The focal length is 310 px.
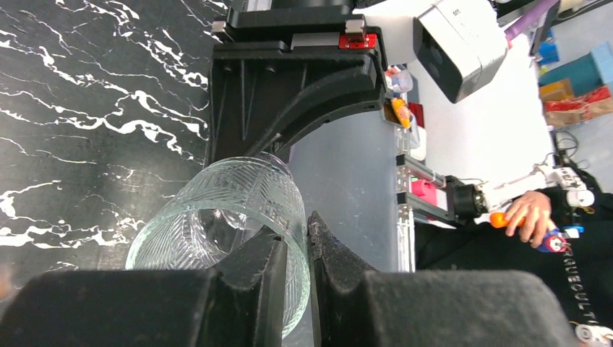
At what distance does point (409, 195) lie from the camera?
0.83 m

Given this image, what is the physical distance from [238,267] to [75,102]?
381mm

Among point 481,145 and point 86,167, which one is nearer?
point 86,167

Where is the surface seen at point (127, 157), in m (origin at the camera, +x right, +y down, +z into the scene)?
(-0.212, -0.023, 0.380)

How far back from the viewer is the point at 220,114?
196mm

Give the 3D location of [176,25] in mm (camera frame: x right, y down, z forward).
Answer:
(-186, -225, 461)

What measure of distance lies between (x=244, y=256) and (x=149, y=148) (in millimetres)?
365

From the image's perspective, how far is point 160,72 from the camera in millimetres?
430

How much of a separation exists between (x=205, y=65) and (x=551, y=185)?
905 mm

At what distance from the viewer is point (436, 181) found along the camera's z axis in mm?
977

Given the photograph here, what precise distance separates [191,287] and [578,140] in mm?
2739

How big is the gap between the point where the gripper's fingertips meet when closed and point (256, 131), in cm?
6.3

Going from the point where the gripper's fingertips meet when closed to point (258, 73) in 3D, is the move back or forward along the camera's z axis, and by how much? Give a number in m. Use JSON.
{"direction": "forward", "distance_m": 0.037}

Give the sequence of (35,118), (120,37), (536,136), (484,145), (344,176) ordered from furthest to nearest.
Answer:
(484,145), (536,136), (344,176), (120,37), (35,118)

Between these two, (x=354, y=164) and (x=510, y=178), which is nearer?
(x=354, y=164)

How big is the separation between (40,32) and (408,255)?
80.7cm

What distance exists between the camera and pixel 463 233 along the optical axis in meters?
0.99

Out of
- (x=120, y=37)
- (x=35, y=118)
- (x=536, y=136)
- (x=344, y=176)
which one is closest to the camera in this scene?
(x=35, y=118)

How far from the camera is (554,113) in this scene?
6.425 ft

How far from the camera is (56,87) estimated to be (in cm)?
34.1

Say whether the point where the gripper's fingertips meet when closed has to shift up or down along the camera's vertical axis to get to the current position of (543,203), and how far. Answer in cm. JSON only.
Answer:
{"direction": "down", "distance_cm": 5.3}

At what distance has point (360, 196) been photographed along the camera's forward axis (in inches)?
27.79

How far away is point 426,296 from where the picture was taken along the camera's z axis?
32 mm

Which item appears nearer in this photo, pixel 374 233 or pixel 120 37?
pixel 120 37

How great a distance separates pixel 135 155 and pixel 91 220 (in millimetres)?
92

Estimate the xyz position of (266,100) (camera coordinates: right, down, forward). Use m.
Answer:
(-0.020, -0.045, 0.184)

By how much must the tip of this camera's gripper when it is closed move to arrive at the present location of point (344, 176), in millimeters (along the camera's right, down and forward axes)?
(97, -19, 529)
